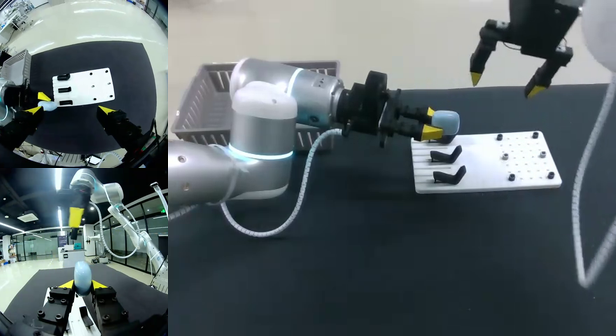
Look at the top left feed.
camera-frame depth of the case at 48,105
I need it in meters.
Roughly 0.173 meters from the viewpoint.
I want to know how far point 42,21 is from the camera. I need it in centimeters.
150.5 centimeters from the camera.
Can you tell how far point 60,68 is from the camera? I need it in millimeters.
The depth is 375 millimeters.
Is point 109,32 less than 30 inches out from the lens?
nope
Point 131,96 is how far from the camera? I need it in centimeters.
Around 33.9 centimeters.
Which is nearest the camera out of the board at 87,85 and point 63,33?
Going with the board at 87,85.
